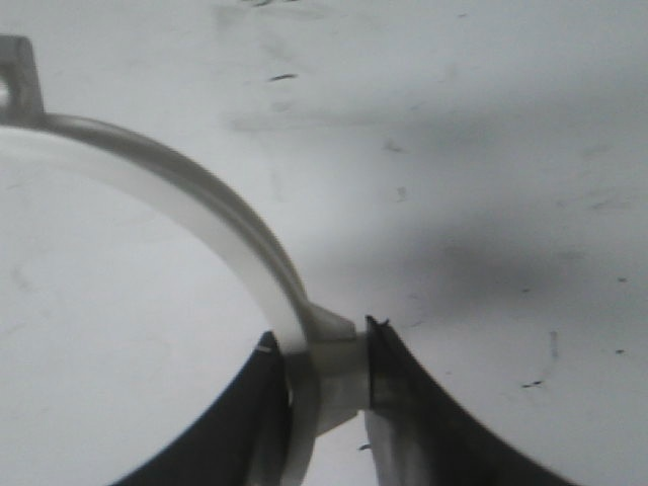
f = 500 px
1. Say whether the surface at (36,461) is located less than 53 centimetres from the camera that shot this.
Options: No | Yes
Yes
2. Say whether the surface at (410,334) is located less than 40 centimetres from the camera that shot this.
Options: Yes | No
Yes
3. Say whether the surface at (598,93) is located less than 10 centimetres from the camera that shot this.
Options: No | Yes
No
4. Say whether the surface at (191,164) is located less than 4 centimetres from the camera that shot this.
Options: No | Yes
No
